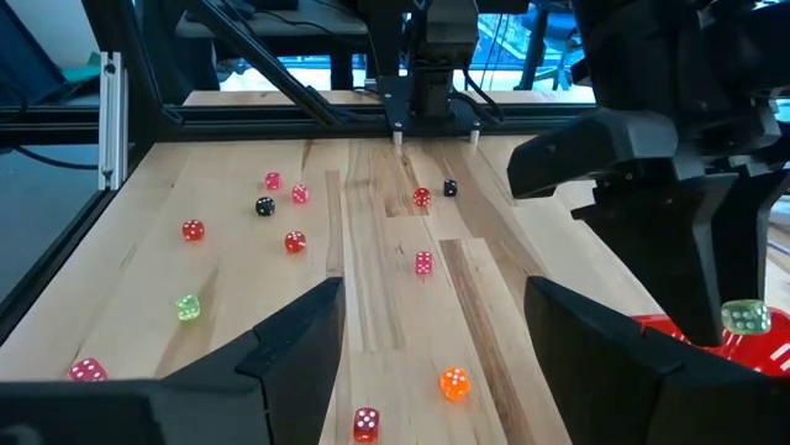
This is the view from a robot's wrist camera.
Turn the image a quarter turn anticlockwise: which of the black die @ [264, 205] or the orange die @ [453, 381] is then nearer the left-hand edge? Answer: the black die
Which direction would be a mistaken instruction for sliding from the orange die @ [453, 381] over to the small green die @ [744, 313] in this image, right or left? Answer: left
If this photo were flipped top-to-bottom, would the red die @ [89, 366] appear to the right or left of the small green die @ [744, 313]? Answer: left
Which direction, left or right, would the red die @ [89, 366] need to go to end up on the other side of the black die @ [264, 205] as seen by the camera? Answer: right
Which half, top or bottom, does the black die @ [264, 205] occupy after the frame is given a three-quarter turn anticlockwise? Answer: top
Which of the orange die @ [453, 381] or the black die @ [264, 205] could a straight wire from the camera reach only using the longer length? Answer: the black die
